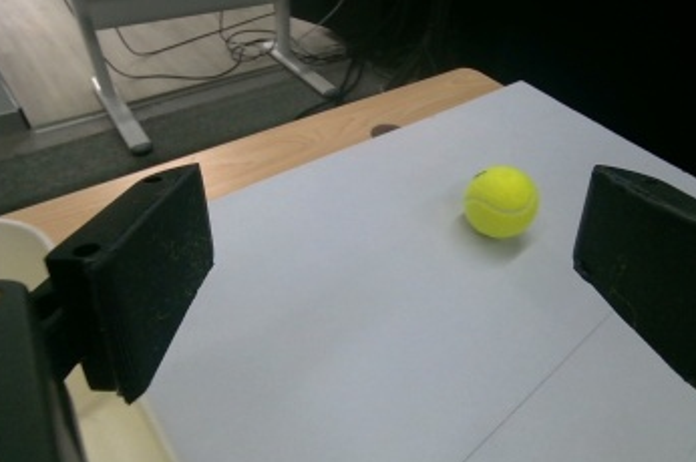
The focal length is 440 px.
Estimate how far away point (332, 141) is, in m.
0.531
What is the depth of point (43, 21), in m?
2.083
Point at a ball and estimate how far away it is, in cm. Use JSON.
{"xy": [499, 201], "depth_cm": 37.1}
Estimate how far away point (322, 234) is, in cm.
39.1
